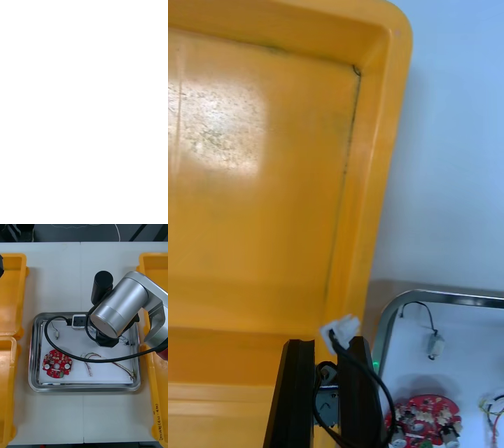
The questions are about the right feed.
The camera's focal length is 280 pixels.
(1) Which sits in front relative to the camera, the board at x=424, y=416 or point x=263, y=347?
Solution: point x=263, y=347
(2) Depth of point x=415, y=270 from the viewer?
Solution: 28.9 centimetres
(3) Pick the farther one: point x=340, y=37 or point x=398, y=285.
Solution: point x=398, y=285
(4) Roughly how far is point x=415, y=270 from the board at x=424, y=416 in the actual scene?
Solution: 16.7 centimetres
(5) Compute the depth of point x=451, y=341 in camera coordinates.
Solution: 30.7 centimetres
